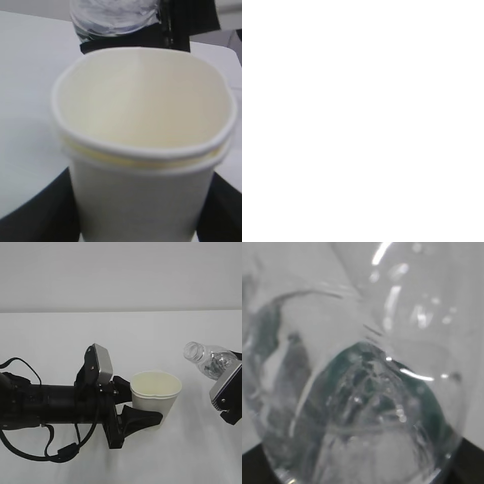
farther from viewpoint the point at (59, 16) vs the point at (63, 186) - the point at (59, 16)
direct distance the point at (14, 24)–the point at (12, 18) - 3.9 centimeters
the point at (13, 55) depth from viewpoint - 41.2 centimeters
